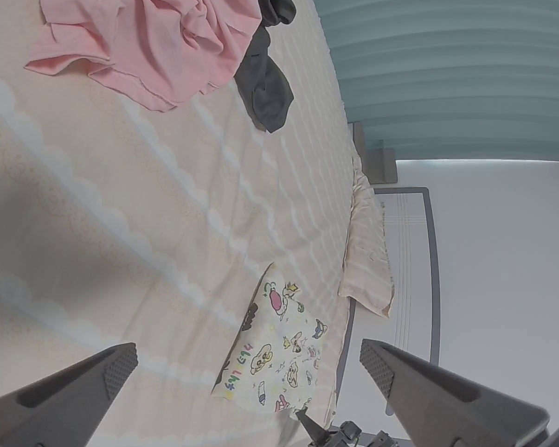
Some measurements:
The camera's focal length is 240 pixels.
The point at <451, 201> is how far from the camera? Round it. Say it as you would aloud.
Five feet.

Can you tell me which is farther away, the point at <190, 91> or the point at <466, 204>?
The point at <466, 204>.

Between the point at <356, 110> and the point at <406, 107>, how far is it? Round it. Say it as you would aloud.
One foot.

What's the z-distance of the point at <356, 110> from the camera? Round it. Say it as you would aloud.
Five feet.

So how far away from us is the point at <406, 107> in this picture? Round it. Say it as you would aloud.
Five feet.

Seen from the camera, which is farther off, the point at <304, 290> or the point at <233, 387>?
The point at <304, 290>.

